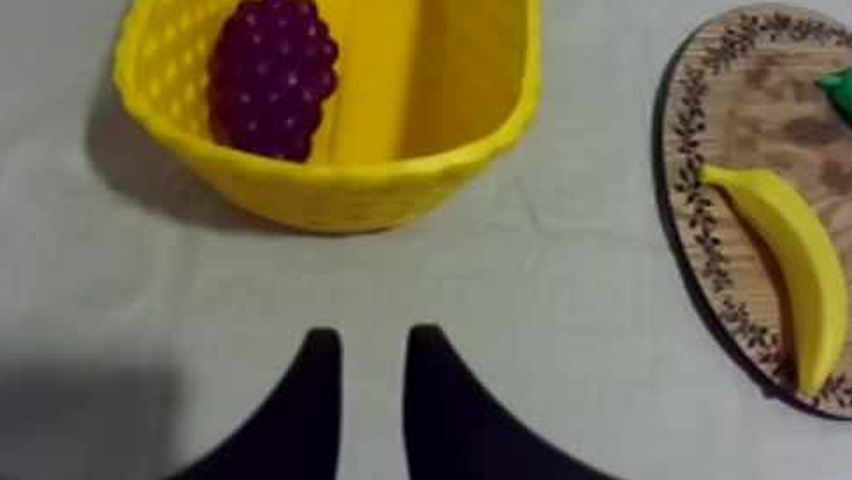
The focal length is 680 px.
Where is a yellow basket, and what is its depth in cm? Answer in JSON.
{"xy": [348, 190], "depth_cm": 29.1}
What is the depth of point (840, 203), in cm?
40.4
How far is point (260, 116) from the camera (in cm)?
36.7
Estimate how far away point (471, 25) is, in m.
0.40
